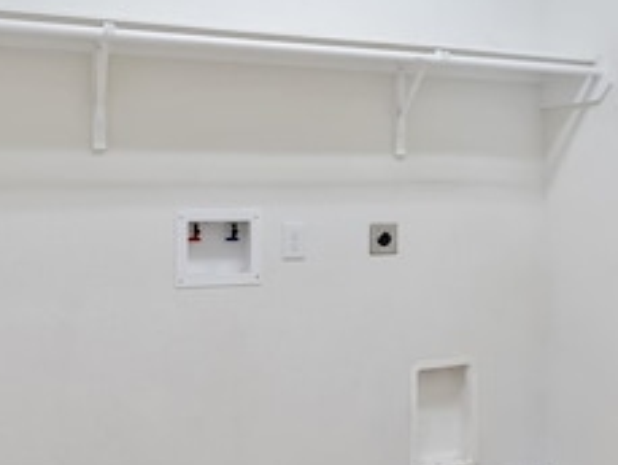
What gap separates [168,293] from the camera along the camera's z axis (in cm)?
219

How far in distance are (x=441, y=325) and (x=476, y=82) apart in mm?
915

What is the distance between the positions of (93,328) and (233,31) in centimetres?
99

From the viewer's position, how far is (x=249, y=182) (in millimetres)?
2272

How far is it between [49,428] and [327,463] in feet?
3.04

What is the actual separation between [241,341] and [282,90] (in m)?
0.84

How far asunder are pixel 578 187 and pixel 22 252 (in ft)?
6.34

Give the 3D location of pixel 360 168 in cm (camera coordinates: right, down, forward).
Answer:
(18, -22, 243)

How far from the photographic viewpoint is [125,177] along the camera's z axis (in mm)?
2121

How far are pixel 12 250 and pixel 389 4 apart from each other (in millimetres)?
1510

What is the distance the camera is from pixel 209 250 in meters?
2.26

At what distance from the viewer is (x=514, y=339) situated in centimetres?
271

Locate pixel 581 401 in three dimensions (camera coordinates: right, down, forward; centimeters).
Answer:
(100, 62, 260)

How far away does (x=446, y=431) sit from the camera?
2652mm

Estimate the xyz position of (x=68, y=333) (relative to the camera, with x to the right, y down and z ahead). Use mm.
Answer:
(-720, 300, 2079)

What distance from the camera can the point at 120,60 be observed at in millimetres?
2096

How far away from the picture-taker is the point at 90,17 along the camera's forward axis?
6.34 feet

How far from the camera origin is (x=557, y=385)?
107 inches

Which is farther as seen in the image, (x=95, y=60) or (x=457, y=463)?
(x=457, y=463)
